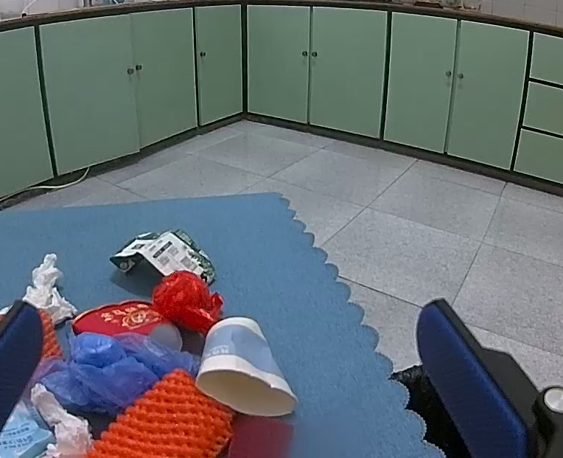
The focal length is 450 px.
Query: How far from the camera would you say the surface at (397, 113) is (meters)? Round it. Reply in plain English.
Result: 2.3m or so.
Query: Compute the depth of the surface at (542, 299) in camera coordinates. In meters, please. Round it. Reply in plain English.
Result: 1.3m from the camera.
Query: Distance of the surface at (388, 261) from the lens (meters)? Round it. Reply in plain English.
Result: Close to 1.5m.
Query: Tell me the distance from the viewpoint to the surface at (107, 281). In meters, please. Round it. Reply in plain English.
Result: About 0.5m from the camera.
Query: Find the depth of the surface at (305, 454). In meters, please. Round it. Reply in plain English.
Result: Estimated at 0.3m.
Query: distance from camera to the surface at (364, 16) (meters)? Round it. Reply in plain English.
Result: 2.2m or so.
